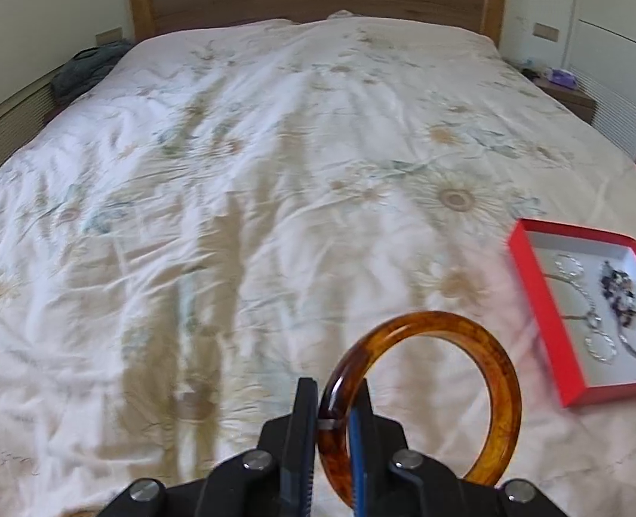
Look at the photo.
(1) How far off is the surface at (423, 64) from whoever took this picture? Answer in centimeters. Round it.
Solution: 103 centimeters
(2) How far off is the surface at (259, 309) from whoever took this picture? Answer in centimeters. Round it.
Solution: 34 centimeters
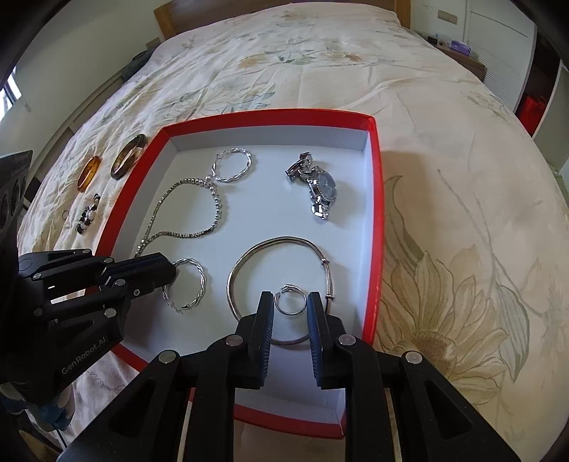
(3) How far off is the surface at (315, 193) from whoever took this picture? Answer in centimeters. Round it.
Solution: 15 centimeters
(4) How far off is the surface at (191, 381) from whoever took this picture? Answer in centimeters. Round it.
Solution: 6 centimeters
